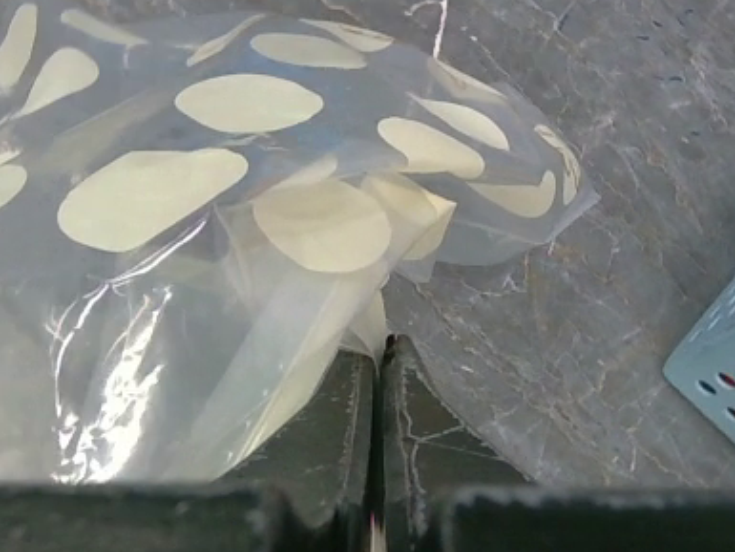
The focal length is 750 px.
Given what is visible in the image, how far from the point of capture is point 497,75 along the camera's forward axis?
0.358 meters

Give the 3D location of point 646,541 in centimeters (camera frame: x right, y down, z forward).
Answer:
(1.2, 1.2, 3.2)

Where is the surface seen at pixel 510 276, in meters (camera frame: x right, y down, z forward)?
(0.062, 0.000, 0.322)

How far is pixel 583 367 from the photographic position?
31.1 centimetres

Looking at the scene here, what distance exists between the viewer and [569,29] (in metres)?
0.372

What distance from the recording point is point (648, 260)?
13.04 inches

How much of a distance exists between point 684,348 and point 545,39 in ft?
0.559

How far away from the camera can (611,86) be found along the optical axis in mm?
363

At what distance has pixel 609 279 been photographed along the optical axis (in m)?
0.326

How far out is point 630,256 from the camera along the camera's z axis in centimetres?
33.1

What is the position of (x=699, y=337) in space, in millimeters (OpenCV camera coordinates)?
(126, 23, 278)

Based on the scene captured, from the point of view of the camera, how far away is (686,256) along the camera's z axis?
334 mm

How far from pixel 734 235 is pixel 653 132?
0.203 feet

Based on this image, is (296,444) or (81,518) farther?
(296,444)

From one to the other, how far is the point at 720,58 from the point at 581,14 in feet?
0.250

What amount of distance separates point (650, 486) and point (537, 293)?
93 mm

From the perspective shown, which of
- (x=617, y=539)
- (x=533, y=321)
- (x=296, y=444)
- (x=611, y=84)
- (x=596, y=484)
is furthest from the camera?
(x=611, y=84)

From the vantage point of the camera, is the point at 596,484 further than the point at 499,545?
Yes

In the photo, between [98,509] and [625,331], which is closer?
[98,509]

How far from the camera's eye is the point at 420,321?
1.019ft

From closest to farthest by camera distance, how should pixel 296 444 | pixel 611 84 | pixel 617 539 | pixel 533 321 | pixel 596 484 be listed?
1. pixel 617 539
2. pixel 296 444
3. pixel 596 484
4. pixel 533 321
5. pixel 611 84

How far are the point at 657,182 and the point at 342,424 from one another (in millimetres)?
293

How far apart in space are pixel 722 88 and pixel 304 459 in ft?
1.179
